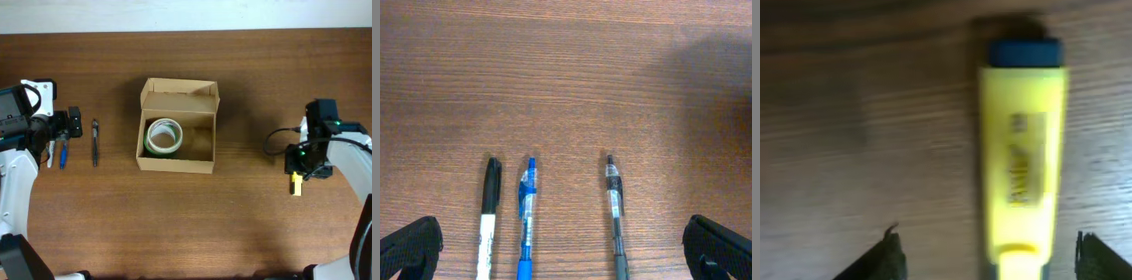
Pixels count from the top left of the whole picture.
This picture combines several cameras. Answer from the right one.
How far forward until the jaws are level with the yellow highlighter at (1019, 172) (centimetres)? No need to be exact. 2cm
